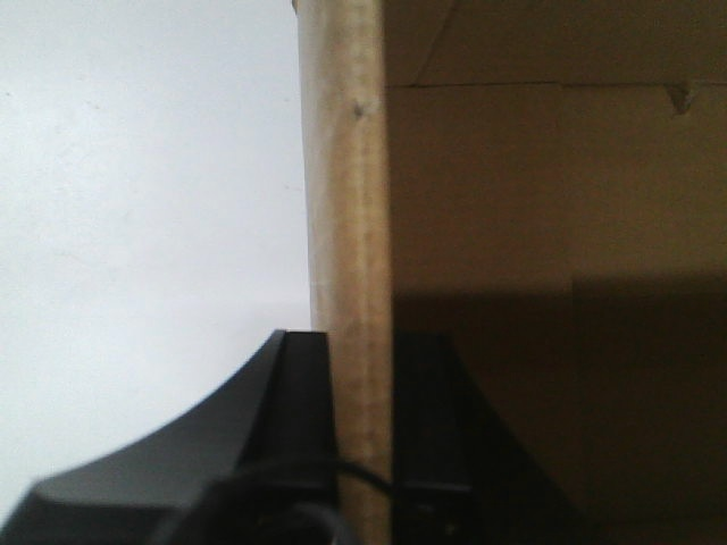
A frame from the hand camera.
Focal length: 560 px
Quick one: depth of pixel (362, 338)?
a. 2.3 inches b. 3.2 inches c. 4.6 inches
b
Tell me the distance between pixel (193, 241) and pixel (190, 57).
a. 5.4 inches b. 2.7 inches c. 1.4 inches
a
Can you tell how far pixel (190, 57) is from the camera?
a. 27.3 inches b. 9.6 inches c. 16.2 inches
c
Camera-to-pixel (46, 472) range?
a. 13.8 inches b. 6.9 inches c. 3.4 inches d. 1.7 inches
a
Depth to pixel (193, 241), please.
a. 15.4 inches b. 29.4 inches
a
whats closer to the camera pixel (257, 336) or pixel (358, 66)
a. pixel (257, 336) b. pixel (358, 66)
b
what is distance of pixel (662, 284) to the camera
a. 13.2 inches b. 7.5 inches
a
Estimate how far pixel (662, 284) lies from pixel (362, 338) in the physical scene.
a. 50.3 inches b. 101.4 inches c. 25.0 inches d. 12.4 inches
d
